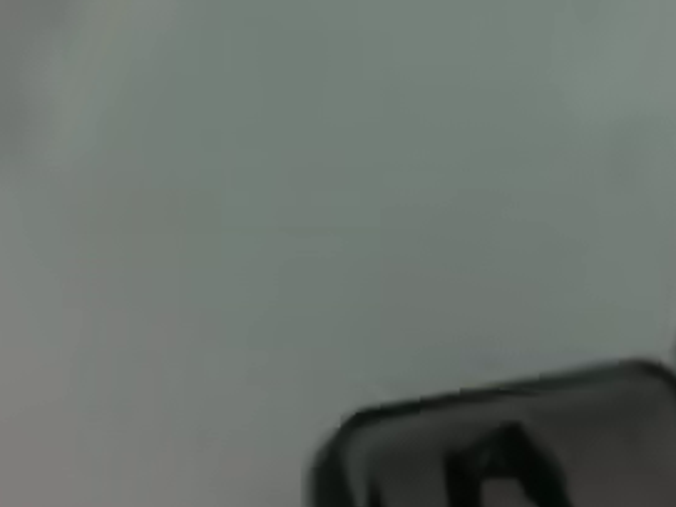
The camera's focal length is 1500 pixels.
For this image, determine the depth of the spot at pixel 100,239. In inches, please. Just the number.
10.1

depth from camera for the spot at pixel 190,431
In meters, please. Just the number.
0.245

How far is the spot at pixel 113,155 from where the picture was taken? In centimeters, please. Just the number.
26.4

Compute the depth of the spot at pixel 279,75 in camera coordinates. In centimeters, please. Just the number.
27.6

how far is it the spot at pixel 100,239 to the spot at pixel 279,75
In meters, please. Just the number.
0.046

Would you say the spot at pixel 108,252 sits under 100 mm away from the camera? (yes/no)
no

